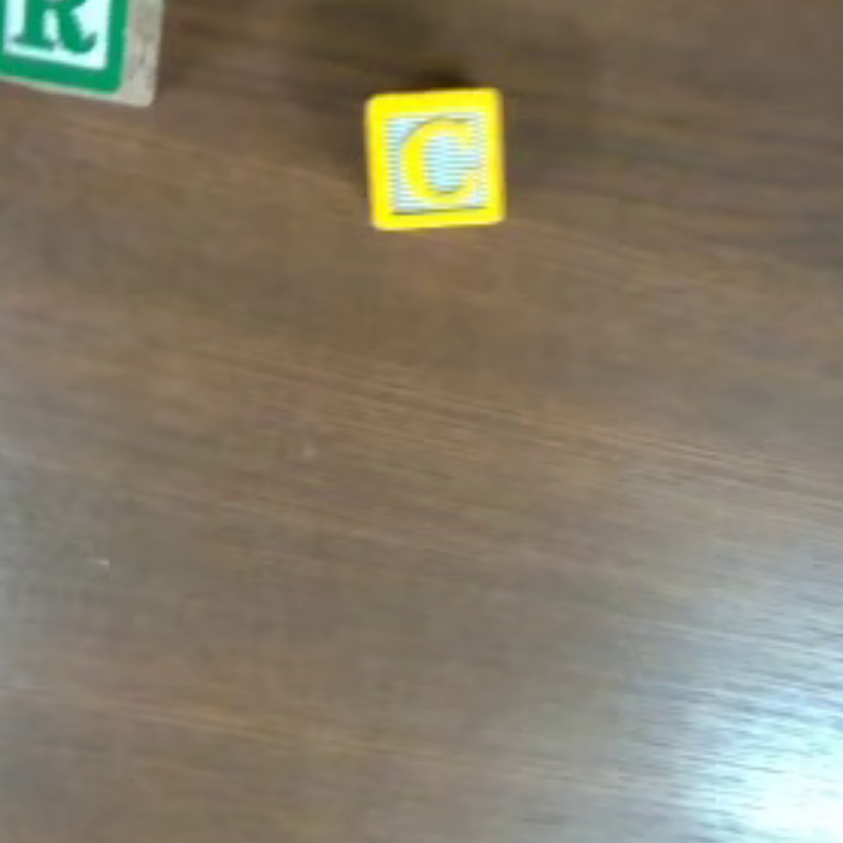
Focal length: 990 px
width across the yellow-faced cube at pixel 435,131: 3.0 cm.
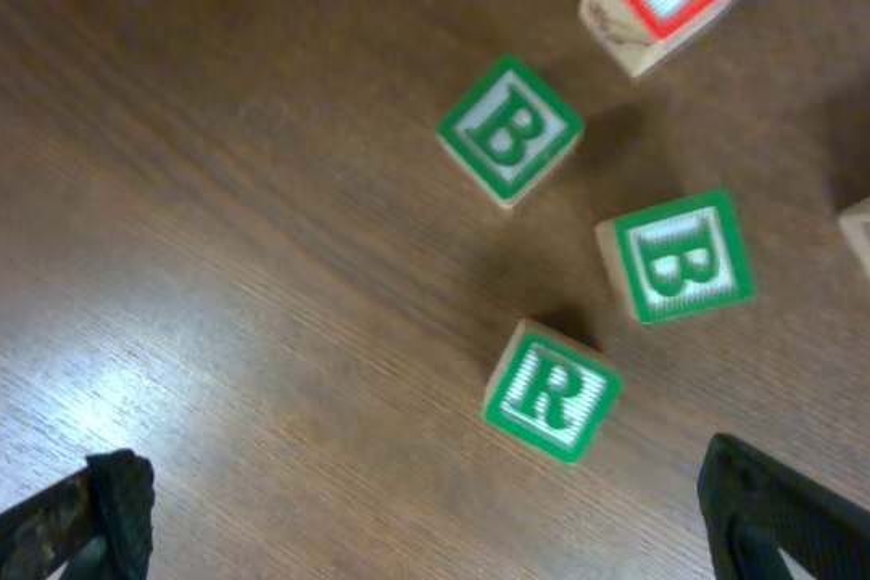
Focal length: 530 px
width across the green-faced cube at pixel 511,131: 3.1 cm.
